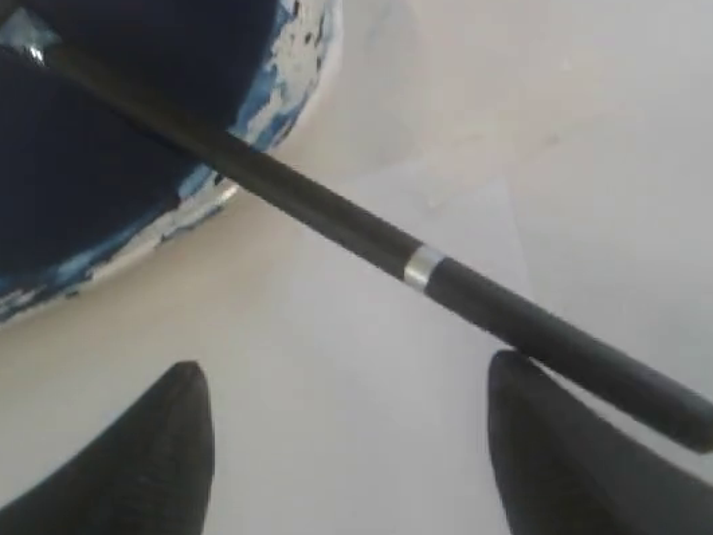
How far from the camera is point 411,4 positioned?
0.212 meters

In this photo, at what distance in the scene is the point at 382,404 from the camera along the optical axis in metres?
0.178

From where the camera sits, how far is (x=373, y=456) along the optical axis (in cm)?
17.5

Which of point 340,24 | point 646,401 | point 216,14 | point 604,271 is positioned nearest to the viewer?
point 646,401

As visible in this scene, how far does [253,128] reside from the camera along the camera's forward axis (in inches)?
8.06

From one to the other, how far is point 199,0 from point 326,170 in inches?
3.50

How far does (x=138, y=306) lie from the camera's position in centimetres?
21.9

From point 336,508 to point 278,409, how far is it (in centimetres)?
3.1

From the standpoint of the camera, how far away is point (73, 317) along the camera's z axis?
228 mm

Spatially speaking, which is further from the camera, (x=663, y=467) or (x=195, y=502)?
(x=195, y=502)

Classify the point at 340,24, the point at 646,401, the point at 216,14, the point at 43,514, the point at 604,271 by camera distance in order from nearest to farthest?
1. the point at 43,514
2. the point at 646,401
3. the point at 604,271
4. the point at 340,24
5. the point at 216,14

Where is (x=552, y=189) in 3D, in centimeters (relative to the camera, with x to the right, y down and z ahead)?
(5.2, -2.1, 17.7)

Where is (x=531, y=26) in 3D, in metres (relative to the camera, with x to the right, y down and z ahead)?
(0.051, -0.071, 0.193)

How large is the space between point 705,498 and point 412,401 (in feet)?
0.341

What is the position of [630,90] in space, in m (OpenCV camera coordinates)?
(0.072, -0.047, 0.177)

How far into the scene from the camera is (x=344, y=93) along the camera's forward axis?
0.212 metres

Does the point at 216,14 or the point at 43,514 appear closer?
the point at 43,514

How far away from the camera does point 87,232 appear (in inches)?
8.84

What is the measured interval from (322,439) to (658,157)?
0.113 meters

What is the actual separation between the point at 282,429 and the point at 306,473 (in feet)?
0.045

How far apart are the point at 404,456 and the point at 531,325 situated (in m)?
0.066

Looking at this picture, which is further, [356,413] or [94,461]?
[356,413]

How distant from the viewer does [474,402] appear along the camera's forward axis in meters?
0.169
